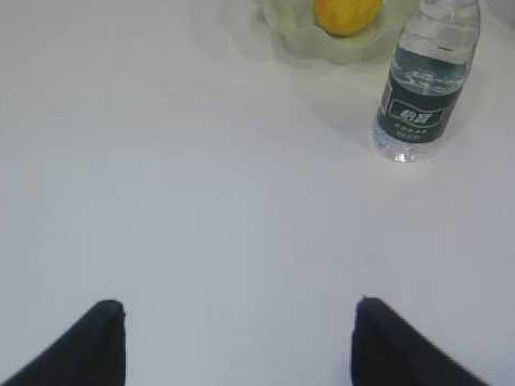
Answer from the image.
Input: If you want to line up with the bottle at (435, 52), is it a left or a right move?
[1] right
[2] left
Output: 1
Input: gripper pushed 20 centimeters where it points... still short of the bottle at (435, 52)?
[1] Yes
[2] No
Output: 1
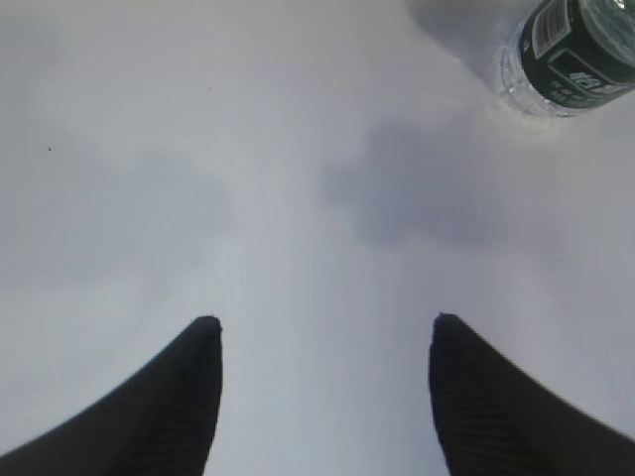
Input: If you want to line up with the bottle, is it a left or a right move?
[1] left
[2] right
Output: 2
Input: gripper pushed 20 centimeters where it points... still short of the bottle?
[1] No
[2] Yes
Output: 1
